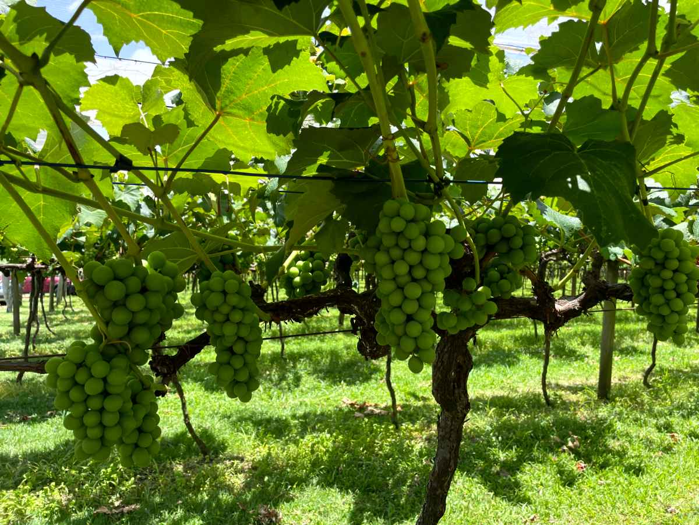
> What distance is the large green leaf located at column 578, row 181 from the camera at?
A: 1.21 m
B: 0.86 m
B
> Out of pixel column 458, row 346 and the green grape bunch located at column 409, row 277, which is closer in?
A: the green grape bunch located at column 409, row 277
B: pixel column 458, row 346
A
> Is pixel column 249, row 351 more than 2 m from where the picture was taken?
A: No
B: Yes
A
